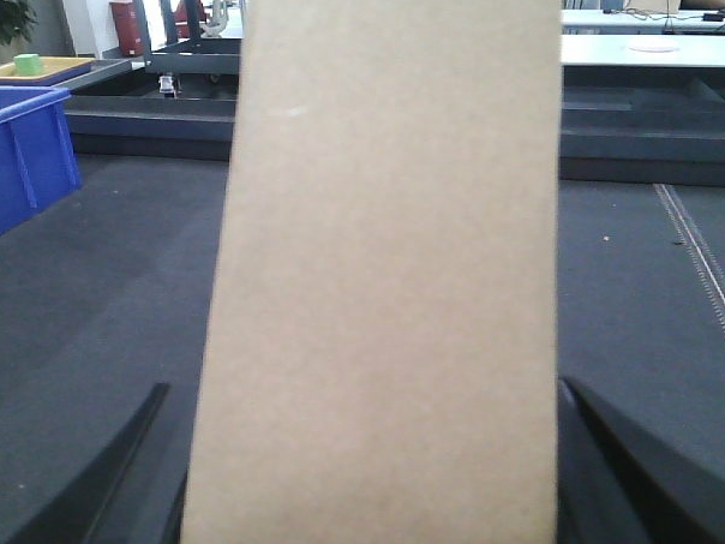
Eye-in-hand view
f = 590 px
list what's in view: tan cardboard box, blue bin, yellow tray, green block, dark grey surface, white tabletop, gripper fingers
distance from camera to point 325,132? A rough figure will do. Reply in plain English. The camera's distance to point 325,132 comes out to 0.09 m.
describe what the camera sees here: A plain tan cardboard box fills the middle of the view between the gripper fingers, over a dark grey surface with a blue bin at the left and tables behind.
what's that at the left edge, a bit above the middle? a blue plastic bin
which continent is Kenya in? Kenya is in Africa.
